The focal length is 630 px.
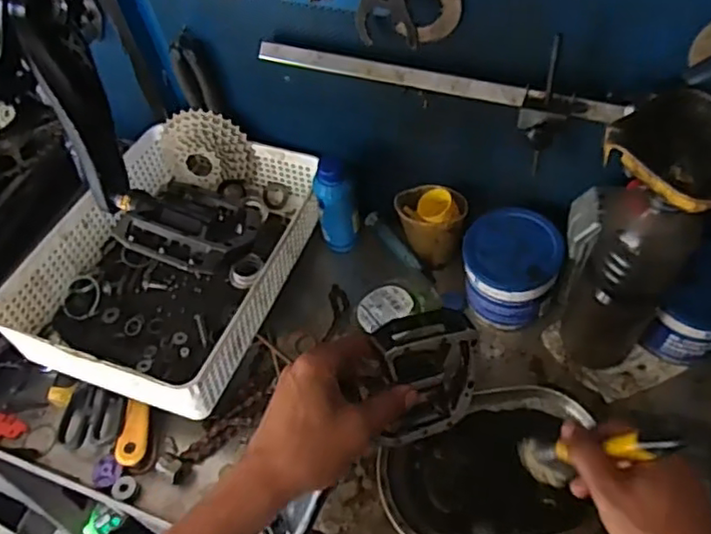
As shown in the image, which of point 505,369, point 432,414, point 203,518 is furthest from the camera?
point 505,369

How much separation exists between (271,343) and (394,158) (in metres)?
0.260

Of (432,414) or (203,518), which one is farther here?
(432,414)

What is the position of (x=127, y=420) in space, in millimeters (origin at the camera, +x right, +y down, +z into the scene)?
(-236, 157, 676)

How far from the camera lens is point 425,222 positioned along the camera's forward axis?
27.82 inches

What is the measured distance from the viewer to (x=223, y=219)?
1.814 feet

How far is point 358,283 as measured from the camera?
79.1 cm

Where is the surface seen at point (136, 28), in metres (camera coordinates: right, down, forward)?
(-0.251, -0.275, 0.714)

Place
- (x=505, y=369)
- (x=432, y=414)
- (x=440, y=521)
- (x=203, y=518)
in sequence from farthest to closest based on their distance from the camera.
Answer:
(x=505, y=369) → (x=440, y=521) → (x=432, y=414) → (x=203, y=518)

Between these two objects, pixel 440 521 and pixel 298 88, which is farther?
pixel 298 88

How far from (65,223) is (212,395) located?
0.270 metres

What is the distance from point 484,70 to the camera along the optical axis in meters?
0.575

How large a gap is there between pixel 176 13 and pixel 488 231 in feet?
1.365

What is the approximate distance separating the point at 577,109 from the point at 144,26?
49.0cm

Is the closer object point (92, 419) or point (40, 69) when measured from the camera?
point (40, 69)

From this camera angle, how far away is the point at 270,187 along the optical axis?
2.703 feet

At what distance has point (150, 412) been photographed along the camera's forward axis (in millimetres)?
684

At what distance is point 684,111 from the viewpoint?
1.505ft

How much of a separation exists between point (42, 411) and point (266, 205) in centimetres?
34.9

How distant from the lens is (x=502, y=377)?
674mm

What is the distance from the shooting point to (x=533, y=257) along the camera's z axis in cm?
64.7

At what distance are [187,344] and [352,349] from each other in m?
0.301

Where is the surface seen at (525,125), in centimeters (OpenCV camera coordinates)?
(15.4, -12.9, 55.5)
